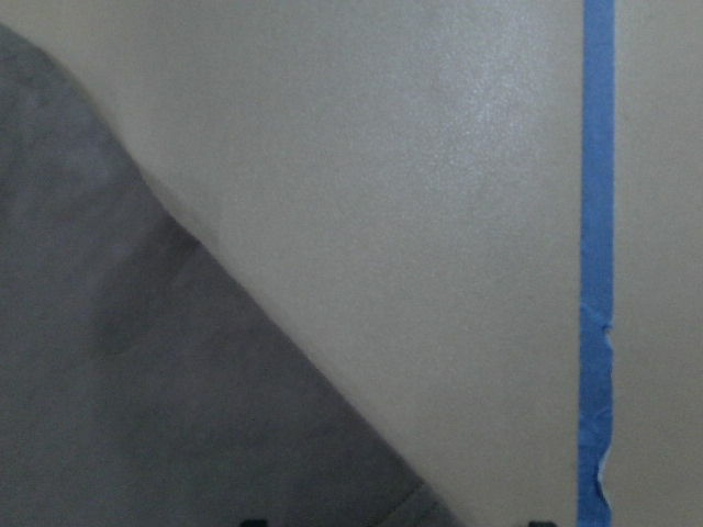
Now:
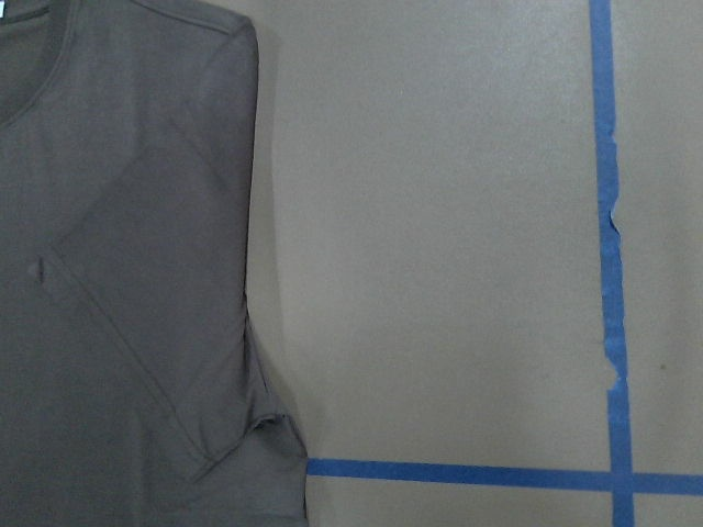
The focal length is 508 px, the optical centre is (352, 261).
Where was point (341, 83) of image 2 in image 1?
[169, 179]
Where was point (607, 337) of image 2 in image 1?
out of view
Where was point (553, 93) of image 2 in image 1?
[519, 245]
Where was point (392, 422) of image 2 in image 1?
out of view
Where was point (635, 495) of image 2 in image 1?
out of view
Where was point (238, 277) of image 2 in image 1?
out of view
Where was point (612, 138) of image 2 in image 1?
[611, 334]
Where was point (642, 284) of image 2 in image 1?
out of view
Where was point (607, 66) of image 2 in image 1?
[608, 212]
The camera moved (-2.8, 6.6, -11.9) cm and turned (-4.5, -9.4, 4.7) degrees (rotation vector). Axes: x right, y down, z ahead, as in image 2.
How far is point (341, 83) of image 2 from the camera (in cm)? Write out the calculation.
In image 1: (169, 179)
Lens distortion: small
Corrected for the turn = (169, 179) rotated by (4.5, 9.4, -4.7) degrees = (249, 154)
Shift in x = 249 − 341 = -92 px
Pixels from centre = 249 − 352 = -103 px
Depth = (focal length × move right − pixels from centre × move ahead) ÷ shift = (508 × (-2.8) − (-103) × (-11.9)) ÷ (-92) = (-1422.4 − 1225.7) ÷ (-92) = -2648.1 ÷ (-92) = 28.8 cm
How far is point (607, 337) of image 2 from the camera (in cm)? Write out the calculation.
In image 1: out of view, so can't triangulate
Estimated depth ≈ 25.4 cm
